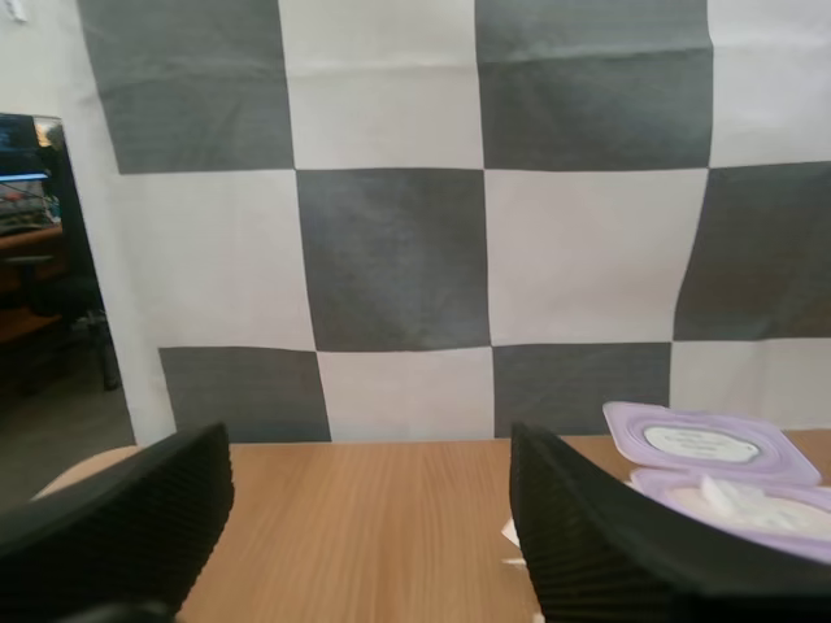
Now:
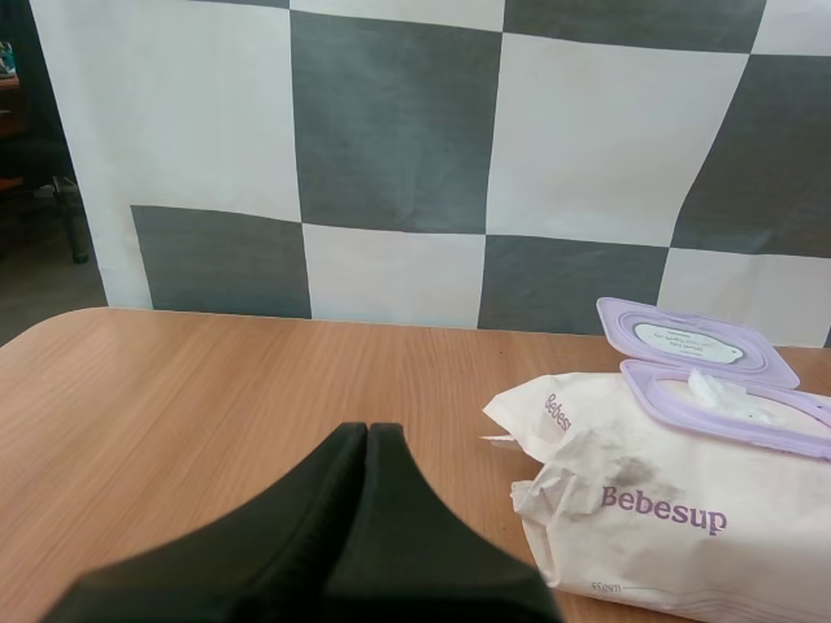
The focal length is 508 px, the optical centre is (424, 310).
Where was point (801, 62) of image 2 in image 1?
[757, 170]
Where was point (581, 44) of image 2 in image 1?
[555, 172]
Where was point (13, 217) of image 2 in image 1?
[50, 351]
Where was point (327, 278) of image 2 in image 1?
[344, 401]
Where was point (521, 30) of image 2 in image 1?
[500, 166]
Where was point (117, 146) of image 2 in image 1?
[146, 296]
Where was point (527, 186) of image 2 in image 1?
[525, 298]
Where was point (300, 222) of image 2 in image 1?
[315, 351]
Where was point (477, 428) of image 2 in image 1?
[500, 550]
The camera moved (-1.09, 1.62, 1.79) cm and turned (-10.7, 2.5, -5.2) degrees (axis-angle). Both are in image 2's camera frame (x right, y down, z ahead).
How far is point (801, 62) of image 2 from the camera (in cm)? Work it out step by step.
Match in image 1: (757, 170)
Lens distortion: small
Corrected for the turn = (757, 170) rotated by (10.7, -2.5, 5.2) degrees = (763, 99)
Parallax in x = 763 - 801 = -38 px
Pixels from centre = 763 - 424 = 339 px
Depth = (focal length × move right - pixels from centre × move ahead) / parallax = (508 × (-1.09) - 339 × 1.79) / (-38) = (-553.72 - 606.81) / (-38) = -1160.53 / (-38) = 30.5 cm
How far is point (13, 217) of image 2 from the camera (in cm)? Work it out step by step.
Match in image 1: (50, 351)
Lens distortion: small
Corrected for the turn = (50, 351) rotated by (10.7, -2.5, 5.2) degrees = (13, 219)
Parallax in y = 219 - 217 = 2 px, too small to triangulate
Depth by eye ≈ 251.1 cm
